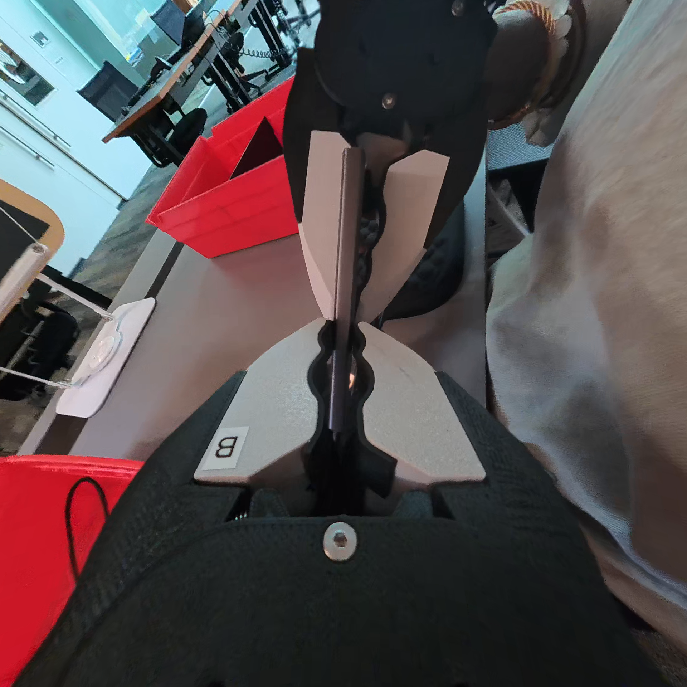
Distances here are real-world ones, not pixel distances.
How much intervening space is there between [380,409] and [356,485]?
14.0 centimetres

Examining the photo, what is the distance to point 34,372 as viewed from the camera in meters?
1.307

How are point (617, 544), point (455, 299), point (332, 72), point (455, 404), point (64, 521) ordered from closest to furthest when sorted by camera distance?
1. point (455, 404)
2. point (332, 72)
3. point (617, 544)
4. point (455, 299)
5. point (64, 521)

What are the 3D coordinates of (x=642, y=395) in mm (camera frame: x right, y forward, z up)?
(109, 105, -19)

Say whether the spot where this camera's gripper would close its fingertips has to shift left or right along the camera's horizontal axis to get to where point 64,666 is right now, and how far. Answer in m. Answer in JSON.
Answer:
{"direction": "left", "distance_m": 0.038}

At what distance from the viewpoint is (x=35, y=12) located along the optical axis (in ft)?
11.615

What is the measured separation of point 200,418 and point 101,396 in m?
0.519

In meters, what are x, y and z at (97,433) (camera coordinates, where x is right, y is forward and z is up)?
(-0.359, 0.421, -0.132)

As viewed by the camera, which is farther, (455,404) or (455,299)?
(455,299)

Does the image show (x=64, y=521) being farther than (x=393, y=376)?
Yes

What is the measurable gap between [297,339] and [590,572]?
0.309 ft

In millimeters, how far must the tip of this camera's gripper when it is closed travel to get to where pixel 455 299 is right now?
143

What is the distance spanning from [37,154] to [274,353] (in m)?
5.526

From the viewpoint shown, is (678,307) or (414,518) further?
(678,307)

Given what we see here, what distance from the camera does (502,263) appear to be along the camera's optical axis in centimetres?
24.5

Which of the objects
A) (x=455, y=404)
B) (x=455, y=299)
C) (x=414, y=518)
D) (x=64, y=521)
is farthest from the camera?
(x=64, y=521)

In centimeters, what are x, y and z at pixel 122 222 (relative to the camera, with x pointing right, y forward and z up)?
(-300.9, 391.9, 165.2)

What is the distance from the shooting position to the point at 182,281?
1.716 ft

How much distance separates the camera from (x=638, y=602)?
0.569 ft

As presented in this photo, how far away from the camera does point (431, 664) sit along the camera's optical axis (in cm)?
3.8

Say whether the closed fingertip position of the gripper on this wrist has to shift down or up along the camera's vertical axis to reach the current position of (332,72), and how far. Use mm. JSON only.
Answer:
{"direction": "up", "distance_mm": 105}

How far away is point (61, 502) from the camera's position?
323 mm

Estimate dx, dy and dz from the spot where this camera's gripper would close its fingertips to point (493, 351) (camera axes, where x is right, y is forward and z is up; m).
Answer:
(0.108, 0.063, -0.015)

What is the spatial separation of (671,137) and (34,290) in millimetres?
2004

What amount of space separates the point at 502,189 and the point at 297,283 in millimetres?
637

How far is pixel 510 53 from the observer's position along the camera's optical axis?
0.165 meters

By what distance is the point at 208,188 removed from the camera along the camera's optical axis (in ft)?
1.699
